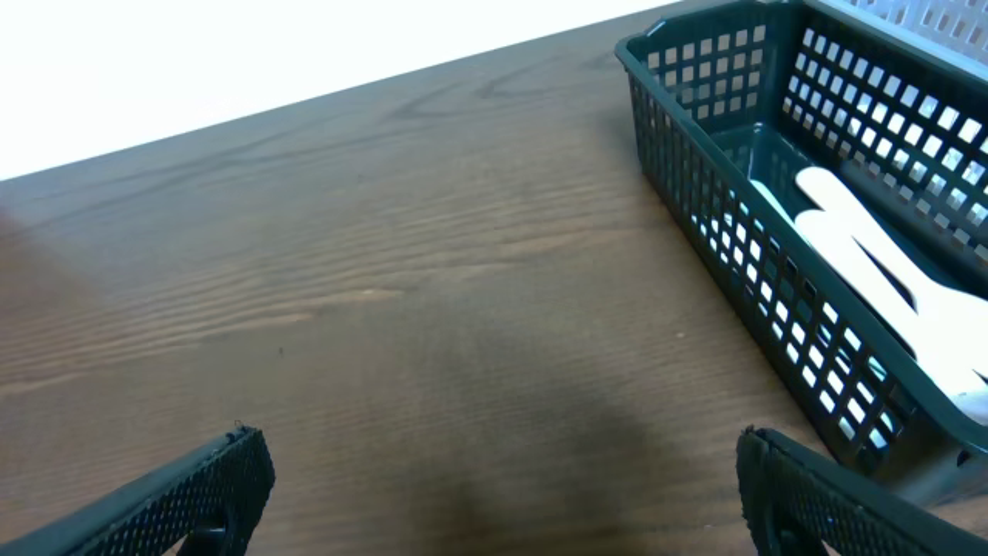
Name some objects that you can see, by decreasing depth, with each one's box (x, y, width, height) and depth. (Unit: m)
1. dark green plastic basket: [616, 0, 372, 502], 0.351 m
2. white plastic spoon: [797, 167, 191, 211], 0.236 m
3. white plastic spoon: [795, 210, 193, 213], 0.217 m

